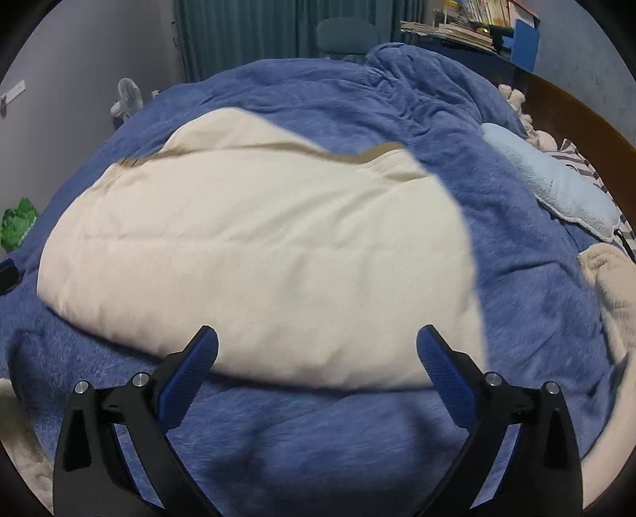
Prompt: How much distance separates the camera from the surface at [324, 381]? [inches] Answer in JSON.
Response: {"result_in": 6.7}

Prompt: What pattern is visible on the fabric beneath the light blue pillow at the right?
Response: Dark and white stripes.

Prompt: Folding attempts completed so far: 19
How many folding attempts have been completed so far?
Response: 19 attempts.

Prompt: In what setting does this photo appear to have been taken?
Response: The photo appears to have been taken in a bedroom, above a bed.

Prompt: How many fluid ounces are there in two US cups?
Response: 16 US fluid ounces.

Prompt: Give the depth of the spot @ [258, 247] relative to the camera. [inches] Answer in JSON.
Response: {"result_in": 7.6}

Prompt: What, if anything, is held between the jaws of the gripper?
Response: Nothing; the jaws are open.

